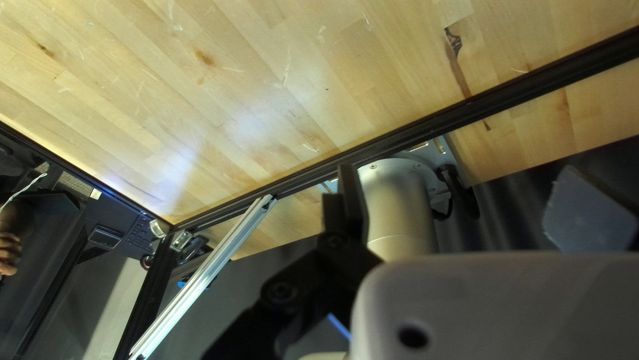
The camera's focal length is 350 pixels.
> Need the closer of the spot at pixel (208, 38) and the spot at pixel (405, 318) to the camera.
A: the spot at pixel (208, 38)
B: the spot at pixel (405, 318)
B
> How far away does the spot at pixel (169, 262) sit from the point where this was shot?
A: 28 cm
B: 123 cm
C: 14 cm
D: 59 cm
D
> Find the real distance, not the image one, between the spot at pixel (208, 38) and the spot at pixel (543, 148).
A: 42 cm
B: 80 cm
A
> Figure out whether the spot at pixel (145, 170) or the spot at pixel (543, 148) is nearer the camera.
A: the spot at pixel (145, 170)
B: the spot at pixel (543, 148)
B
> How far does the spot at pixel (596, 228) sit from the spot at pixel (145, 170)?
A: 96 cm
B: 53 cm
B
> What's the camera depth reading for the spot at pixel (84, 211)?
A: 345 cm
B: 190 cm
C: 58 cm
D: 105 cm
D
